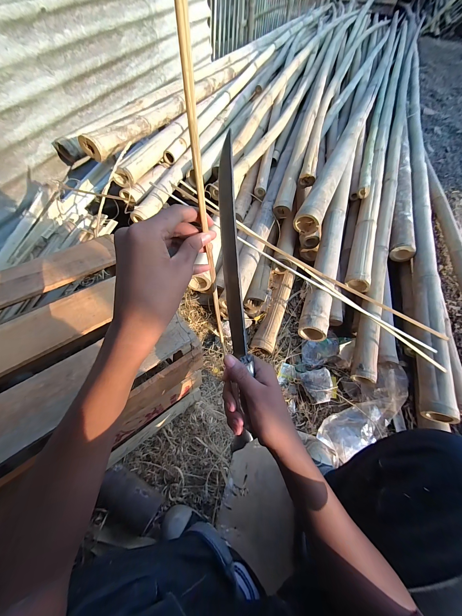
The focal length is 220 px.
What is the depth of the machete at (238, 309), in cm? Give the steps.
Edge pixels: (227, 131), (244, 446)
Actual size: about 41.3 cm
Size in pixels = sqrt((244 - 227)^2 + (446 - 131)^2) = 315 px
Distance = focal length * actual size / size in pixels = 220 * 41.3 / 315 = 28.8 cm
